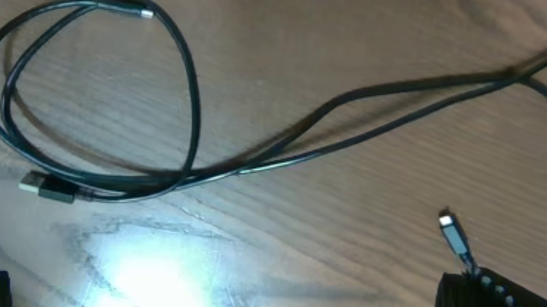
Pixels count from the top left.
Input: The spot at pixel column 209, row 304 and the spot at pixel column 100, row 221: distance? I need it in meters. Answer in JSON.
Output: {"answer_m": 0.089}
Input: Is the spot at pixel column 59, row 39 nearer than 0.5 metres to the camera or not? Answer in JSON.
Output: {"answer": true}
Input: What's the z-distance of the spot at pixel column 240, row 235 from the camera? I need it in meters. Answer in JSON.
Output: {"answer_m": 0.300}
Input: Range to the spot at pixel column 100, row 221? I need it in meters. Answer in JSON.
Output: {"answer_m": 0.287}
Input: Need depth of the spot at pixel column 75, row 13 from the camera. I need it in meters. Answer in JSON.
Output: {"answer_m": 0.262}
